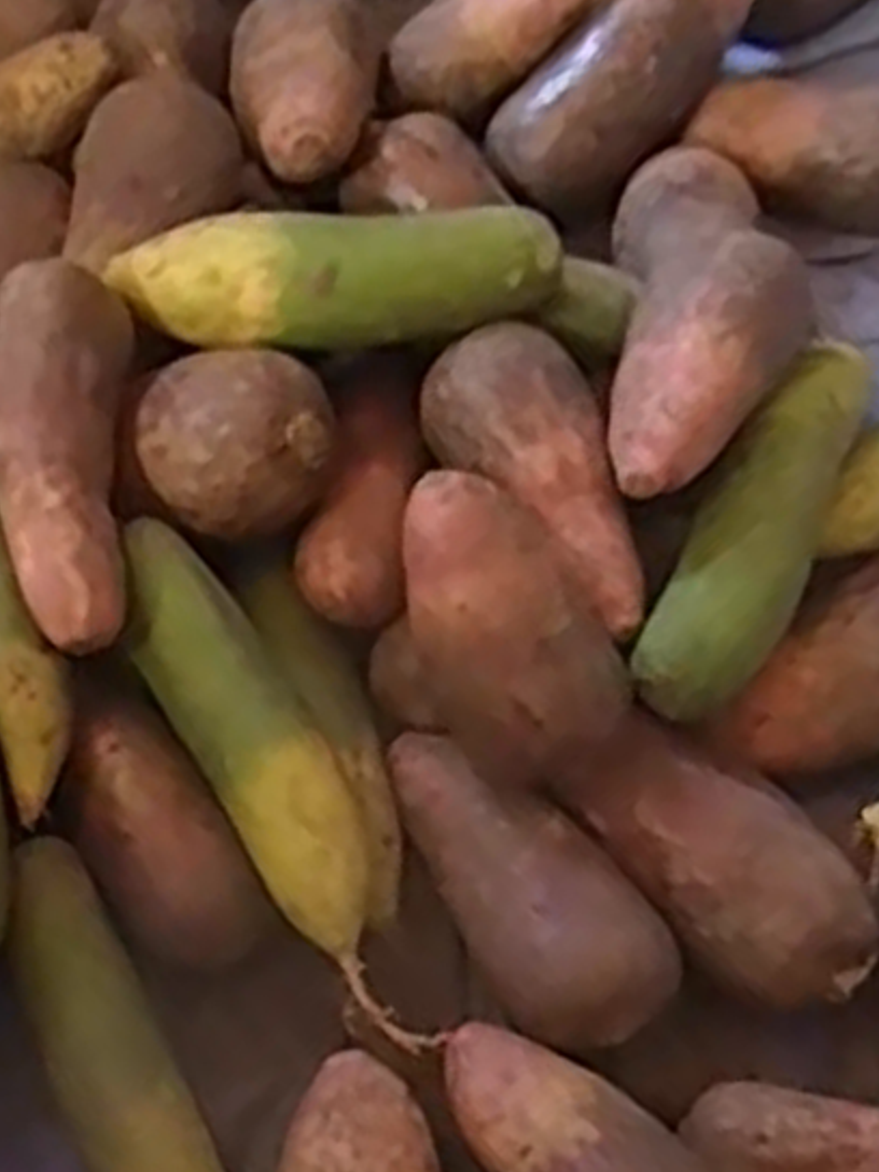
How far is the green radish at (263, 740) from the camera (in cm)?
73.8
